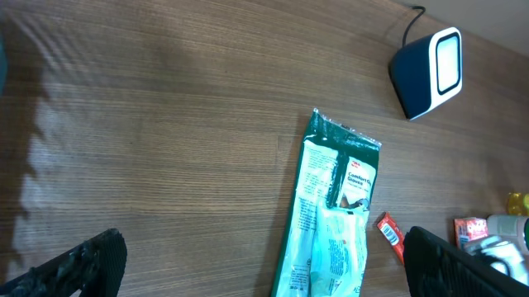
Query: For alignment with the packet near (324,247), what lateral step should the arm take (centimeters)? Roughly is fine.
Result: Right by 7 cm.
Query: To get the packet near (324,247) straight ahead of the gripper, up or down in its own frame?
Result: Down.
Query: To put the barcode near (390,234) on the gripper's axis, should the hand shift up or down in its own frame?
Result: Down.
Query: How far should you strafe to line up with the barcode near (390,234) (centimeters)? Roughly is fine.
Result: Right by 19 cm.
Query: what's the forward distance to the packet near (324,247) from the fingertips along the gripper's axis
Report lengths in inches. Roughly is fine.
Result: About 6 in.
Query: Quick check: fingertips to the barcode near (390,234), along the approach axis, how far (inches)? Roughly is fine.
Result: About 9 in.
